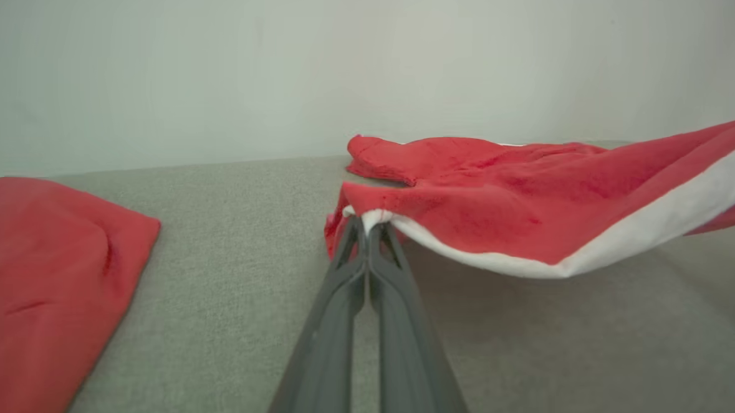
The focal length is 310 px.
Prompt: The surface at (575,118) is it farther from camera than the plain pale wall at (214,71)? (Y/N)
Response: Y

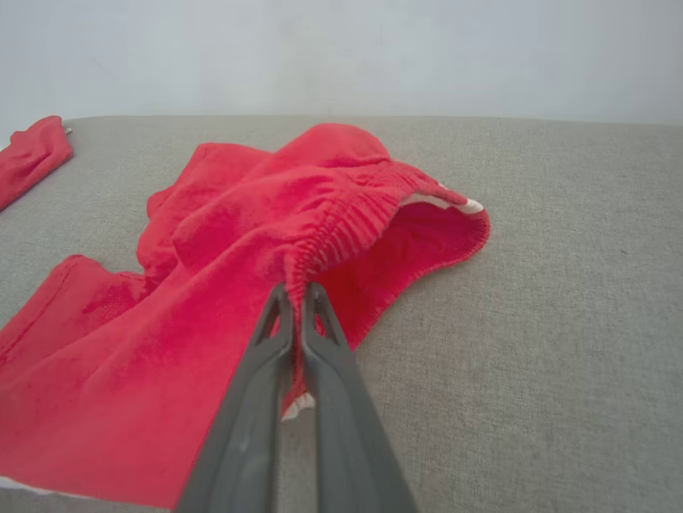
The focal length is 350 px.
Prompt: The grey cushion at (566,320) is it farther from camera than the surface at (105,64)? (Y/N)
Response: N

